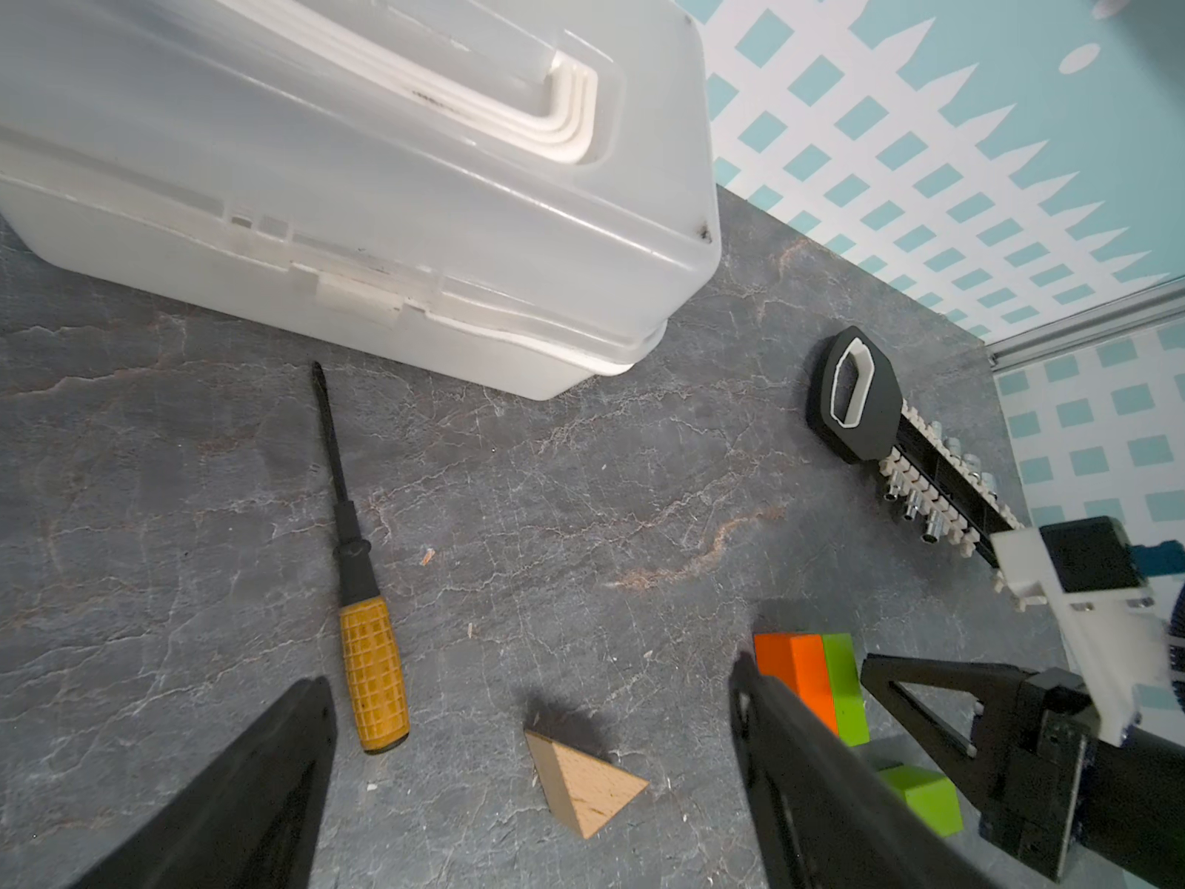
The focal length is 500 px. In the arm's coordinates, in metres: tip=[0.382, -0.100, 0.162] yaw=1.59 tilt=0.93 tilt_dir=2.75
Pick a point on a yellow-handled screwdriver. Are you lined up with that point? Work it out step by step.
Yellow-handled screwdriver: at (370, 670)
Going straight down, the gripper lands at: (379, 671)
Offset right in the image ≈ -0.004 m
Offset up in the image ≈ 0.000 m
Image right, in the arm's axes = (cos(yaw), sin(yaw)) = (cos(1.59), sin(1.59)) = (-0.019, 1.000)
Image up, in the arm's axes = (-sin(yaw), cos(yaw)) = (-1.000, -0.019)
Move = offset right * image right + offset up * image up = -0.004 * (-0.019, 1.000) + 0.000 * (-1.000, -0.019) = (0.000, -0.004) m
Target = tip + move = (0.382, -0.100) + (0.000, -0.004) = (0.382, -0.104) m
Distance to move = sqrt(0.000^2 + (-0.004)^2) = 0.004 m
Lined up (within 0.02 m)? 0.004 < 0.02, so yes
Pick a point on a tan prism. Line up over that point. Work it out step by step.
Tan prism: at (587, 782)
Going straight down, the gripper lands at: (379, 671)
Offset right in the image ≈ 0.094 m
Offset up in the image ≈ -0.046 m
Image right, in the arm's axes = (cos(yaw), sin(yaw)) = (cos(1.59), sin(1.59)) = (-0.019, 1.000)
Image up, in the arm's axes = (-sin(yaw), cos(yaw)) = (-1.000, -0.019)
Move = offset right * image right + offset up * image up = 0.094 * (-0.019, 1.000) + (-0.046) * (-1.000, -0.019) = (0.044, 0.095) m
Target = tip + move = (0.382, -0.100) + (0.044, 0.095) = (0.426, -0.005) m
Distance to move = sqrt(0.044^2 + 0.095^2) = 0.105 m
Already lined up (within 0.02 m)? 0.105 >= 0.02, so no
